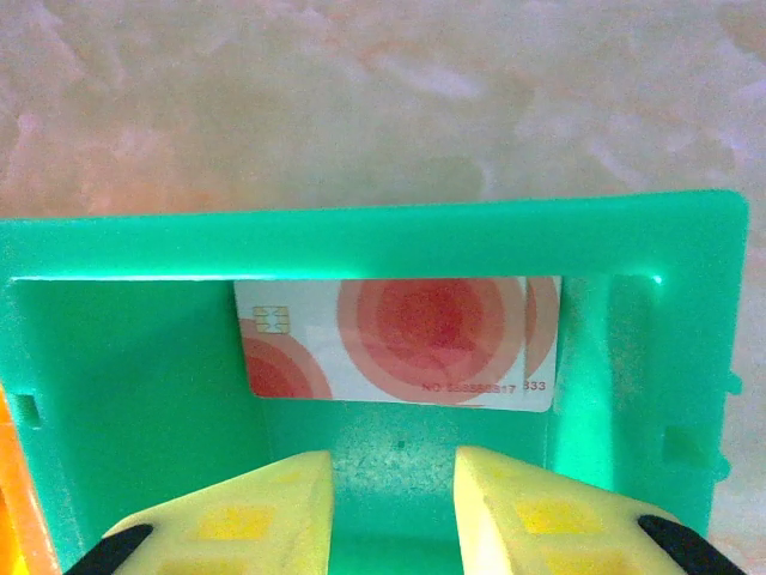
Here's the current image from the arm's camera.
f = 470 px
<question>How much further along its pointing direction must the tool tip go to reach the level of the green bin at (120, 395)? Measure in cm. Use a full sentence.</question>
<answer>Along where the gripper points, the separation between its tips and the green bin at (120, 395) is 1.7 centimeters.</answer>
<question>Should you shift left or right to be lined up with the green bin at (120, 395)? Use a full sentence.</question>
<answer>To line up with the green bin at (120, 395), the gripper must shift left.</answer>
